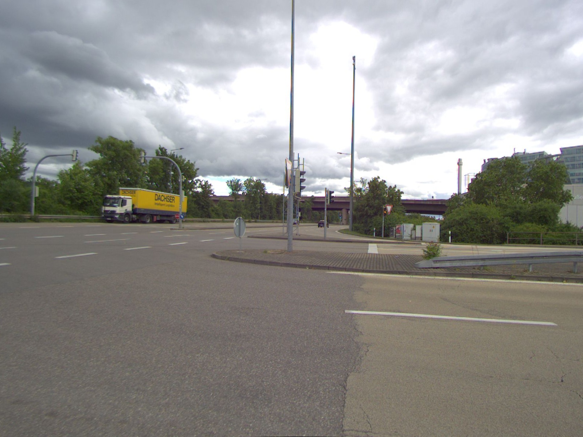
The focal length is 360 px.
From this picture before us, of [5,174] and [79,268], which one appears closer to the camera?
[79,268]

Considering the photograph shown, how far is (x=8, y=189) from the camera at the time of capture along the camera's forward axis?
32.4 metres

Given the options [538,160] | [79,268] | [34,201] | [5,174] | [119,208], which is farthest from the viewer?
[538,160]

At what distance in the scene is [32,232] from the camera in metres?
17.4

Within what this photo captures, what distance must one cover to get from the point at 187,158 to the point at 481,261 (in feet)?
184

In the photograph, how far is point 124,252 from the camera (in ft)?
38.8

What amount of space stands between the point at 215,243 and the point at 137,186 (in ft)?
102

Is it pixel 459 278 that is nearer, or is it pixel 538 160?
pixel 459 278

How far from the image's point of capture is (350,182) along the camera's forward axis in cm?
5263

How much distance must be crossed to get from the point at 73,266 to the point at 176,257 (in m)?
2.78

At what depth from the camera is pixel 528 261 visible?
11.5m

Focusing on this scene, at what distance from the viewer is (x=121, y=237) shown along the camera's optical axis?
660 inches

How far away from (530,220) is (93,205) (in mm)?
45610

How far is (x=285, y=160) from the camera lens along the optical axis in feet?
44.8

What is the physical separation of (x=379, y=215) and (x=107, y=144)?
3392cm

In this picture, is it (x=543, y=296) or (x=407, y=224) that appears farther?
(x=407, y=224)

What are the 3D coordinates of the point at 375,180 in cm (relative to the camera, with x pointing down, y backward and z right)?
(-439, -4310, 1015)

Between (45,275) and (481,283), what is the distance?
31.2 ft

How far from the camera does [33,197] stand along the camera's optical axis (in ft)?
120

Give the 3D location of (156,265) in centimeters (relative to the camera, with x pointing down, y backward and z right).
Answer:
(118, -948, -352)

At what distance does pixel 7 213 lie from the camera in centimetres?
3147

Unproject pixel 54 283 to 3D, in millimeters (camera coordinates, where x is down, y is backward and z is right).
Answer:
(1183, -6851, -4471)

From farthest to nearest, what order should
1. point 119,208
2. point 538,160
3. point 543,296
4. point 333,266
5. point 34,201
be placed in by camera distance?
point 538,160 > point 119,208 > point 34,201 > point 333,266 > point 543,296
